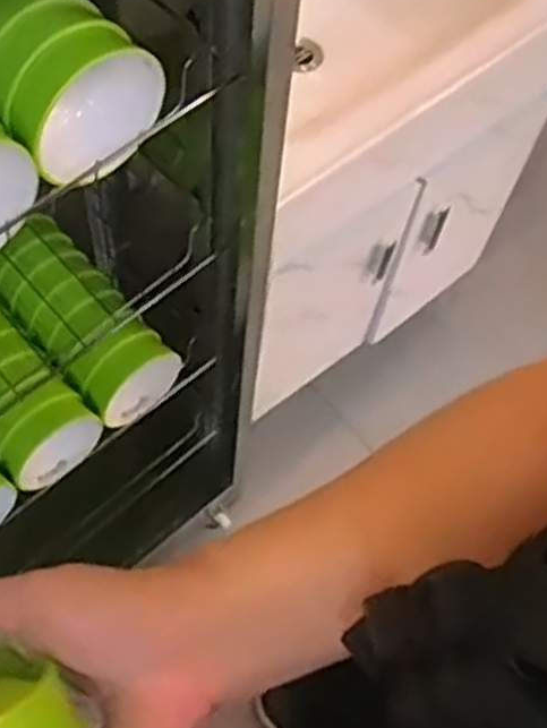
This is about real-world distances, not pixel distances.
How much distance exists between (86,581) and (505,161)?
1122 millimetres

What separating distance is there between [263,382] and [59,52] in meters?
0.950

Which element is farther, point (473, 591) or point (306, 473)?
point (306, 473)

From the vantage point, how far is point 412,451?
0.427m

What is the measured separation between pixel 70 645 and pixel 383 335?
1272mm

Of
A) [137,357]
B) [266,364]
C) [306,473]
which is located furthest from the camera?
[306,473]

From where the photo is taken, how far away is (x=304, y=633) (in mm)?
423

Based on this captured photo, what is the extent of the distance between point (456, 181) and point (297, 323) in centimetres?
32.3

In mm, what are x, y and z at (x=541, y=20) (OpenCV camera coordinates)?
(364, -468, 1237)

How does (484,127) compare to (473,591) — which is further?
(484,127)

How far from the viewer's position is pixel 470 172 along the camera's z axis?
1.375 m

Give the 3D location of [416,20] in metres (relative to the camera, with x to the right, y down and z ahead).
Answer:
(0.204, -0.492, 1.286)

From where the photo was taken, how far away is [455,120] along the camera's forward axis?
126.8cm

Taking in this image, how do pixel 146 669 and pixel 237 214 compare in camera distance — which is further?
pixel 237 214

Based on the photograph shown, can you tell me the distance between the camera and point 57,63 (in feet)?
1.911

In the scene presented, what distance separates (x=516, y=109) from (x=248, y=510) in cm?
75.7

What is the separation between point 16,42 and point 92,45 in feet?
0.166

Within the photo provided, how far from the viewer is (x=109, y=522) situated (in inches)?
54.54

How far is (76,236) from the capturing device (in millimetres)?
1148

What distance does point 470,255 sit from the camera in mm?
1612

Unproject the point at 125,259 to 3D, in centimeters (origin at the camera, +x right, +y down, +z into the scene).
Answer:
(-19.3, -13.6, 115.7)

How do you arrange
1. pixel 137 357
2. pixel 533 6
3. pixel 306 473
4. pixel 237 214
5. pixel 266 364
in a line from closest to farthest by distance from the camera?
pixel 237 214 → pixel 137 357 → pixel 533 6 → pixel 266 364 → pixel 306 473

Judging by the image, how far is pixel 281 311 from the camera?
4.546 ft
